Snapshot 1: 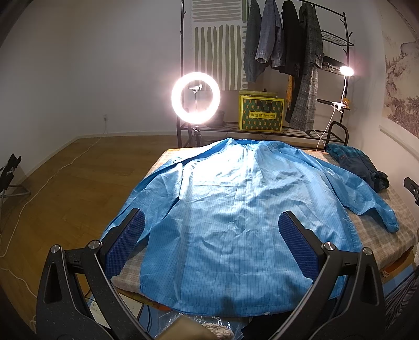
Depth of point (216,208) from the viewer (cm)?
39.7
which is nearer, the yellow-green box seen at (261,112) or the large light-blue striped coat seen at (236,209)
large light-blue striped coat
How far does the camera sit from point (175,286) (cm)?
22.9
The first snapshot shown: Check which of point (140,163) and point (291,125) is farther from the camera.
point (140,163)
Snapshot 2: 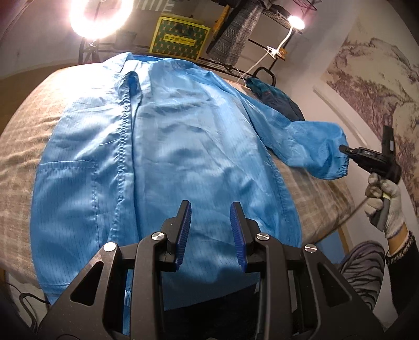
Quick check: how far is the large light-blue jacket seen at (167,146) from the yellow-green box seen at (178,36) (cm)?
91.0
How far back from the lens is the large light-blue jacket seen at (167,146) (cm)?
25.6
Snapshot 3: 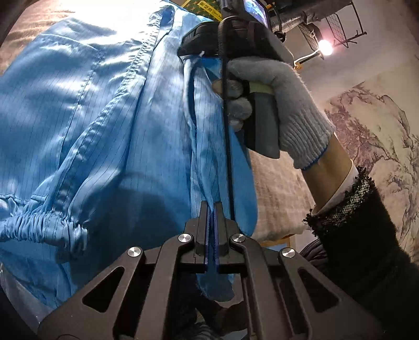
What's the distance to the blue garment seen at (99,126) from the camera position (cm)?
9.6
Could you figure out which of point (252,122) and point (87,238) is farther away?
point (252,122)
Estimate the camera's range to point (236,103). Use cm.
14.2
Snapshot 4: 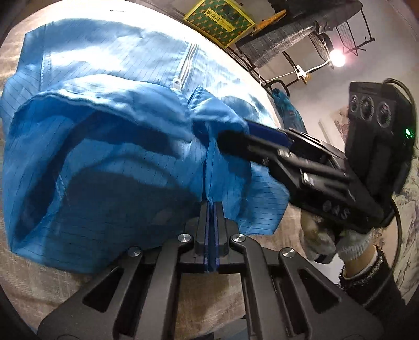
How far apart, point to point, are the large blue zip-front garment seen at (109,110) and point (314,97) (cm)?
177.1
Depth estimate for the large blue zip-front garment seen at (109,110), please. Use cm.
6.4
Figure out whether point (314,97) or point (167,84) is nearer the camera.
point (167,84)
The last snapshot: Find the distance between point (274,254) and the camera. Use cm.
7.1
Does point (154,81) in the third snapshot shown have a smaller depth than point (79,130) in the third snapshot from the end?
Yep.
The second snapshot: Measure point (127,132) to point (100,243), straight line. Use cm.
16.9
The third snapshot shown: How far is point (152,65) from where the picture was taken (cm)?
16.7
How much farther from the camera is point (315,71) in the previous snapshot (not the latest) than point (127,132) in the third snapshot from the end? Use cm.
98.7
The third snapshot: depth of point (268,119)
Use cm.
13.7
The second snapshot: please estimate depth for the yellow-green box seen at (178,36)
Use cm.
73.7
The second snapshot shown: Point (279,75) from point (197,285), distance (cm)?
190.7
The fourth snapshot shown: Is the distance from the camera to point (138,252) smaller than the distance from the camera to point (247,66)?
Yep.
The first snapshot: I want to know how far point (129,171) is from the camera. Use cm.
115.6
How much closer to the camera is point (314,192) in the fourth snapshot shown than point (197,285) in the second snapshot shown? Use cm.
5.3
